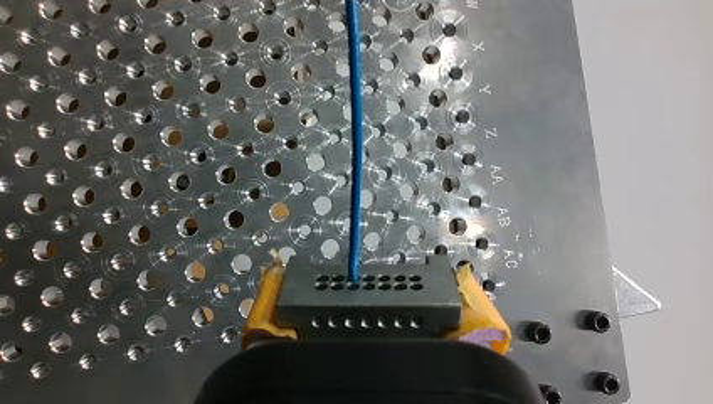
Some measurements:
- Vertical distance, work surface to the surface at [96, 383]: 0.000 m
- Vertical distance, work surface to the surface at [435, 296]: 0.124 m
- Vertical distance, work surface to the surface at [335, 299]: 0.121 m
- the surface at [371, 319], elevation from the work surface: 0.123 m
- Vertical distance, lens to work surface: 0.229 m
